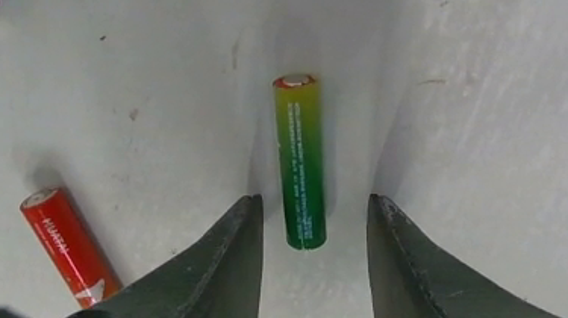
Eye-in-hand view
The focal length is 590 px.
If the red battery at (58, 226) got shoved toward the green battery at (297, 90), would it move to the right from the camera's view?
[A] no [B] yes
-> B
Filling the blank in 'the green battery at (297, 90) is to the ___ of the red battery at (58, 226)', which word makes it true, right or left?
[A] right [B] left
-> A
